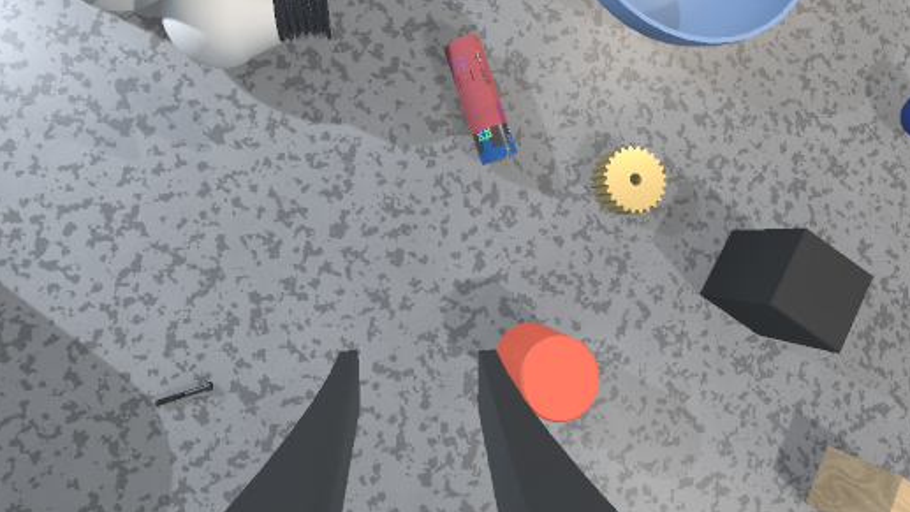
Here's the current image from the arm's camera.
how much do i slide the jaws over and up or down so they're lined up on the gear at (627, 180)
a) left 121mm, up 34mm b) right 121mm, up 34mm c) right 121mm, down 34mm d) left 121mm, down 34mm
b) right 121mm, up 34mm
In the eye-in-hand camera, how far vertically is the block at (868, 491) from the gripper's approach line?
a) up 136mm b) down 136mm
b) down 136mm
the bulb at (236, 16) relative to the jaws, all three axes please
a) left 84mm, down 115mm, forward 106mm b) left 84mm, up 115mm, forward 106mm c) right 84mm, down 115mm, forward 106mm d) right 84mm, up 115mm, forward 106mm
b) left 84mm, up 115mm, forward 106mm
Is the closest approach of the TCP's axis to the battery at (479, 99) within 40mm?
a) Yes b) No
b) No
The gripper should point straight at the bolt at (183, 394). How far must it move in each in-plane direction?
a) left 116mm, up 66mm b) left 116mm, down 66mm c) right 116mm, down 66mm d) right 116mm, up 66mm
b) left 116mm, down 66mm
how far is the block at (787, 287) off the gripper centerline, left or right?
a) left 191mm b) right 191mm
b) right 191mm
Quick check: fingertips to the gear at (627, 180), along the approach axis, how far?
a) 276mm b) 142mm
b) 142mm
